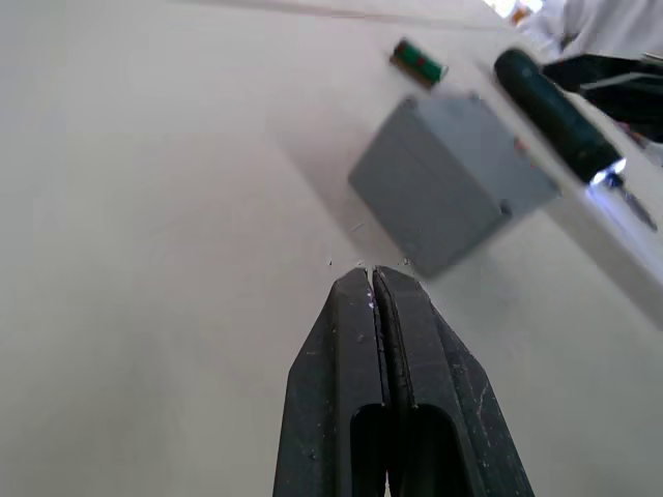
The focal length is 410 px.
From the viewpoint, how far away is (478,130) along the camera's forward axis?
0.209 m

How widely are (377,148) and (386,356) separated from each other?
156 mm

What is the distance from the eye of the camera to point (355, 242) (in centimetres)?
20.6

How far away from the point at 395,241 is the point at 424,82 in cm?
19.6

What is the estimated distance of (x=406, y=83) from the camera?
1.139 feet

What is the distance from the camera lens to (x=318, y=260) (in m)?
0.187

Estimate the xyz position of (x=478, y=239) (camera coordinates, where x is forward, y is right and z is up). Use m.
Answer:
(0.186, 0.067, 0.003)

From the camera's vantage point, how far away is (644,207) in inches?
18.14

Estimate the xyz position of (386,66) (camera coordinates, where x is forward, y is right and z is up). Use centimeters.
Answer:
(34.8, 4.8, 15.4)

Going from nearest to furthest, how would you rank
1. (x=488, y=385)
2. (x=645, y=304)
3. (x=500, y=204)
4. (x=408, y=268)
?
(x=488, y=385) < (x=500, y=204) < (x=408, y=268) < (x=645, y=304)

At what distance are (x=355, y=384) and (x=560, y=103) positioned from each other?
451 mm

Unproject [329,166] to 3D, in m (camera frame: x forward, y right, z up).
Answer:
(0.231, -0.001, 0.045)

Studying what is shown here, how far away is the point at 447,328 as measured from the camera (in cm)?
7.0

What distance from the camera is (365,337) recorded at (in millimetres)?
68

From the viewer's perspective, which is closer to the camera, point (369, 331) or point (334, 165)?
point (369, 331)

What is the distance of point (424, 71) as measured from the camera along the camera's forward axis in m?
0.340

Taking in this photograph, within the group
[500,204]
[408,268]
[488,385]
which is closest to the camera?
[488,385]

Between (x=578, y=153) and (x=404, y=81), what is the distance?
0.194 m

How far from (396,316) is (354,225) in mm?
143

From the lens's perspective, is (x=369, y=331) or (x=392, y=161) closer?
(x=369, y=331)

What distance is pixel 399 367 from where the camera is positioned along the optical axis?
0.207 ft

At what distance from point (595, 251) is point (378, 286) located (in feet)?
1.069
